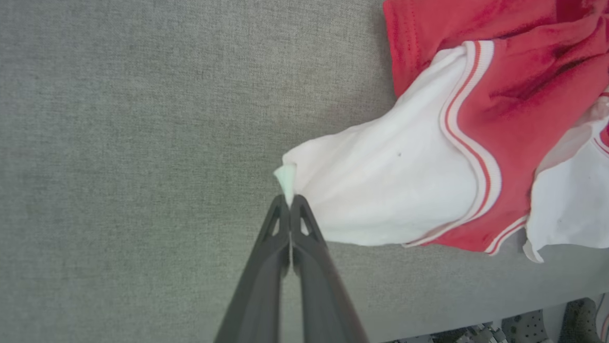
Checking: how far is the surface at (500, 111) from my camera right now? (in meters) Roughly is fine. The surface at (500, 111) sits about 0.16 meters away.
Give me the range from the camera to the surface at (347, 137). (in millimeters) Looks like 134 millimeters.
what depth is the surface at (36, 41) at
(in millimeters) Roughly 109 millimeters from the viewpoint.
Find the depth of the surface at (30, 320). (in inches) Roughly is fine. It's 5 inches away.
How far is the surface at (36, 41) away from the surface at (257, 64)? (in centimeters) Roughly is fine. About 11 centimeters, straight-line.
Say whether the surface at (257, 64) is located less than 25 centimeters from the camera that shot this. Yep
